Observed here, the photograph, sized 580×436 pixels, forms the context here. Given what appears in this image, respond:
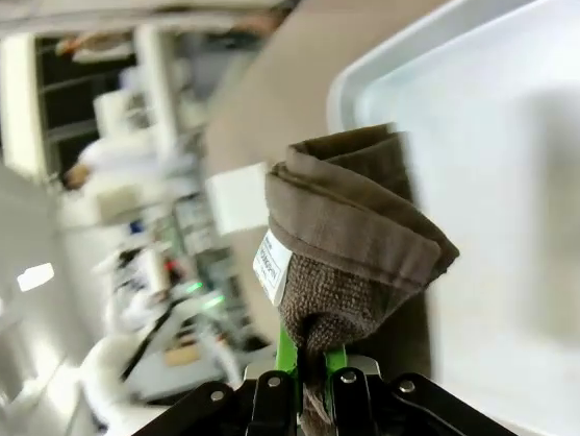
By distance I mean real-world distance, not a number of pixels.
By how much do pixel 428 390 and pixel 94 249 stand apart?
5734 millimetres

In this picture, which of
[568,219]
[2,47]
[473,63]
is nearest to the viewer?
[568,219]

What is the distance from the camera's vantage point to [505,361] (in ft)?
0.879

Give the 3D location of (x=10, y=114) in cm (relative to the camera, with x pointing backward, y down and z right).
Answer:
(-423.8, -148.4, -397.2)

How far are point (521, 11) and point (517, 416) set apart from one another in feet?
1.044

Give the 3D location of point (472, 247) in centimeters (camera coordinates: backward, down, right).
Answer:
(-28.5, 2.4, 14.8)

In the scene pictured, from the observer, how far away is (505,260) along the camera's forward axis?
10.01 inches

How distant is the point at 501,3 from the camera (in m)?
0.188

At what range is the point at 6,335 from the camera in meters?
2.468

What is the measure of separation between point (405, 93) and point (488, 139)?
0.308 feet

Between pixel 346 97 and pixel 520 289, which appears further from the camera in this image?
pixel 346 97

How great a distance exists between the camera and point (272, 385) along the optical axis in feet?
0.330

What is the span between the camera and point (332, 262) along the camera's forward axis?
0.369 feet

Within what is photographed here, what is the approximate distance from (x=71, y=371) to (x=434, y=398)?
15.478 feet

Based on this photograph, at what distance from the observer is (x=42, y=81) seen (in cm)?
472.7

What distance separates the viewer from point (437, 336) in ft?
1.133
